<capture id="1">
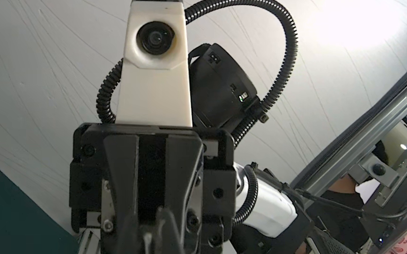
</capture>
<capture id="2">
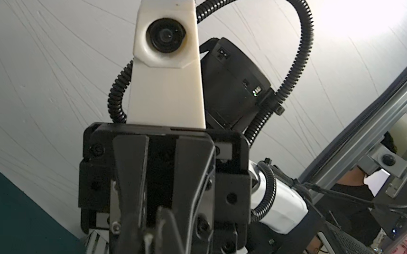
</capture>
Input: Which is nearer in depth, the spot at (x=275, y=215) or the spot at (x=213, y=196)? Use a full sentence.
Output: Comparing the spot at (x=275, y=215) with the spot at (x=213, y=196), the nearer to the camera is the spot at (x=213, y=196).
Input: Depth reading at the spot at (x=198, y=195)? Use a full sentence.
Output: The distance from the camera to the spot at (x=198, y=195) is 6.4 inches.
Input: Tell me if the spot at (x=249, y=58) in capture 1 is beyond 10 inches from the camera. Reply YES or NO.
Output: YES
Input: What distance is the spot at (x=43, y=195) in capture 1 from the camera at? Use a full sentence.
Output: The range from the camera to the spot at (x=43, y=195) in capture 1 is 30.5 inches.
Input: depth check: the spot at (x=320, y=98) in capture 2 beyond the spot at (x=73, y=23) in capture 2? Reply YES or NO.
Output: YES
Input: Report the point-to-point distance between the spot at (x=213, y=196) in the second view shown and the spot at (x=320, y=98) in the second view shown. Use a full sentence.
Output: Between the spot at (x=213, y=196) in the second view shown and the spot at (x=320, y=98) in the second view shown, the distance is 24.8 inches.
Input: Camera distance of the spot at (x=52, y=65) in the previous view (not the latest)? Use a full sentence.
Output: The spot at (x=52, y=65) in the previous view (not the latest) sits 26.8 inches from the camera.
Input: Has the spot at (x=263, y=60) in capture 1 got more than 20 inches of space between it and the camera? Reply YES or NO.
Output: YES
